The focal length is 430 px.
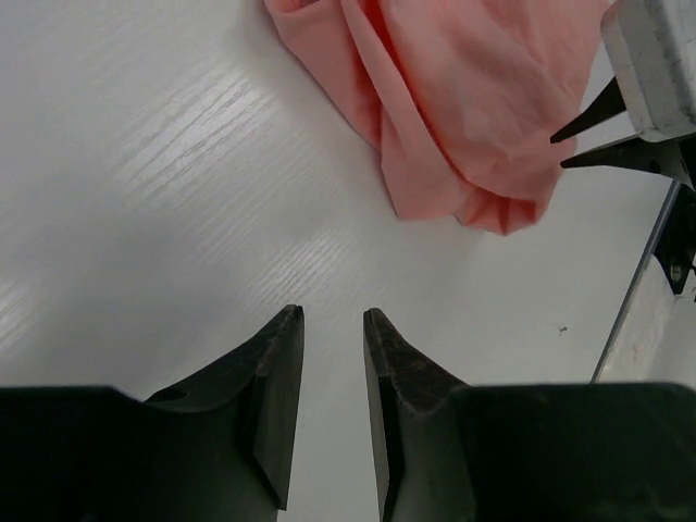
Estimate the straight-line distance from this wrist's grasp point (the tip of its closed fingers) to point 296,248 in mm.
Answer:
88

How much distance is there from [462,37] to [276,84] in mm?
128

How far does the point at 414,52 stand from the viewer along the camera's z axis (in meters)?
0.241

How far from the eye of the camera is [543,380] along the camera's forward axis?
359 millimetres

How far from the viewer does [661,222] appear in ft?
1.663

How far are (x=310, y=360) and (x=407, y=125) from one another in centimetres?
14.0

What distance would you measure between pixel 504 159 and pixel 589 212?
18.9cm

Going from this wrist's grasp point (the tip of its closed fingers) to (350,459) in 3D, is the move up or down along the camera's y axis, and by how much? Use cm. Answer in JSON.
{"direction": "down", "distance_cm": 9.6}

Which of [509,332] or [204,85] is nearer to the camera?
[204,85]

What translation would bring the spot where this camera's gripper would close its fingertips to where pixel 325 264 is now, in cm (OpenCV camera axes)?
(-0.8, -1.8, 9.1)

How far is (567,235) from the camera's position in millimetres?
385

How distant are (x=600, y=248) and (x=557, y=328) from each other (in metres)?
0.110

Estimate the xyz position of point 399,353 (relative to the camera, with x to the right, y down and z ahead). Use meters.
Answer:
(0.011, 0.020, 0.099)

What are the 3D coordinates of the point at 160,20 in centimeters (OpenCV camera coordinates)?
(-8.7, -11.3, 19.3)

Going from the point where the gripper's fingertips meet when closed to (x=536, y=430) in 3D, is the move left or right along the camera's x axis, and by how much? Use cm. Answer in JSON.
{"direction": "right", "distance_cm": 2.0}

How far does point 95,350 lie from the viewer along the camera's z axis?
176mm

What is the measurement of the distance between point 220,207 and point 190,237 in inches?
0.82

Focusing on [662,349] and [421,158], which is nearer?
[421,158]

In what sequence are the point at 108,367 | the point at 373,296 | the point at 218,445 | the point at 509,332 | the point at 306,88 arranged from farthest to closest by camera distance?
1. the point at 509,332
2. the point at 373,296
3. the point at 306,88
4. the point at 108,367
5. the point at 218,445

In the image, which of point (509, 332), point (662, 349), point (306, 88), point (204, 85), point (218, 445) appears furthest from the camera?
point (662, 349)

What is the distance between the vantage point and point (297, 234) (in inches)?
9.06

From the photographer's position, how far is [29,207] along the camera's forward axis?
164 mm

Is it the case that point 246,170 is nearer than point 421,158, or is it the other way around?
point 246,170

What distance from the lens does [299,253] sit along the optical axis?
0.758 ft

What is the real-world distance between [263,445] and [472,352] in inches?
9.48

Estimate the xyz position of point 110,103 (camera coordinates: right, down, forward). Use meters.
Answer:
(-0.103, -0.070, 0.181)

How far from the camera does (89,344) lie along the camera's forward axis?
0.175 meters
